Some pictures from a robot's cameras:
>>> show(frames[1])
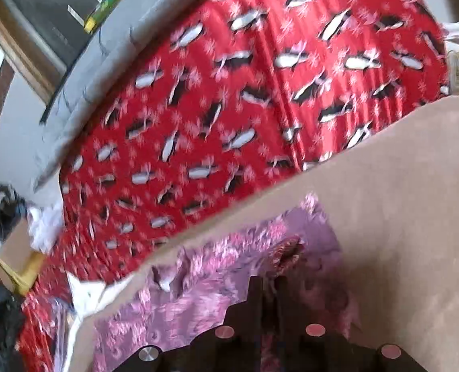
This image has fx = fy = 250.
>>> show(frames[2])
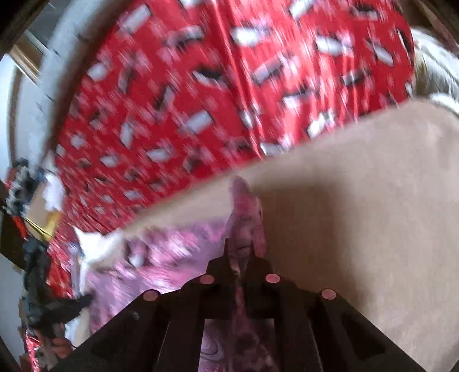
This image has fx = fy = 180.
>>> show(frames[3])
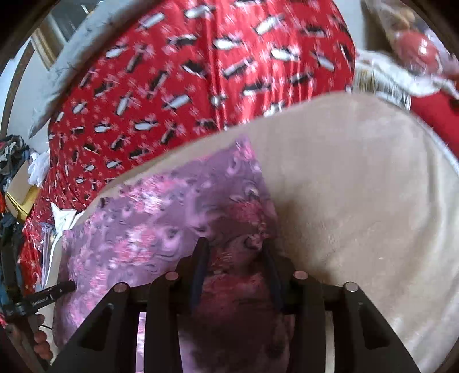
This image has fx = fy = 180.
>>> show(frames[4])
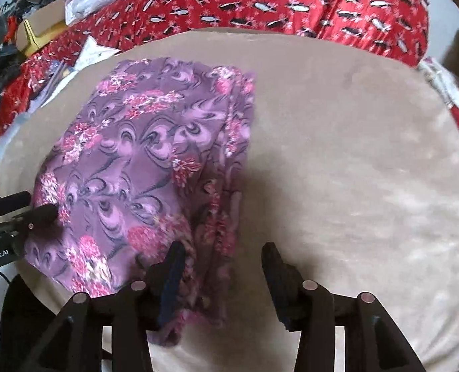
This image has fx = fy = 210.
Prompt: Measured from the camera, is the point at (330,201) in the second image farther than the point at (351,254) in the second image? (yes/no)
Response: Yes.

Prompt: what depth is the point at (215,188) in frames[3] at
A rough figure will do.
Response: That's 16 cm.

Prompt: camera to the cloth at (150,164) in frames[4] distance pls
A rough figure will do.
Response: Close to 14 cm.

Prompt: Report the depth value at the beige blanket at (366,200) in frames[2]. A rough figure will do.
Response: The camera is 11 cm from the beige blanket at (366,200) in frames[2].

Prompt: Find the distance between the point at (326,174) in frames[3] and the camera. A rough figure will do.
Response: 14 cm or so.

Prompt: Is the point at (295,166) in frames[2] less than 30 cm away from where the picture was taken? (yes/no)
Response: Yes.

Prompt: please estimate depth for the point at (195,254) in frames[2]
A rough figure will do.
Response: 18 cm from the camera.

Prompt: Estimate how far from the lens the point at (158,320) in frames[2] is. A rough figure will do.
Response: Roughly 6 cm.

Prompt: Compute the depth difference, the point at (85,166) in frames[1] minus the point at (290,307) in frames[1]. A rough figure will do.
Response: The point at (85,166) in frames[1] is farther by 32 cm.

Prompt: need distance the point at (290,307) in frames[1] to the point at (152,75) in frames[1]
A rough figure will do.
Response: Somewhere around 34 cm.

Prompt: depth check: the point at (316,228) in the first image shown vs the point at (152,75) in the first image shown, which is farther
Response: Probably the point at (152,75) in the first image shown.

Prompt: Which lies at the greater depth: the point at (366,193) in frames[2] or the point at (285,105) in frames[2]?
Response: The point at (285,105) in frames[2] is further.

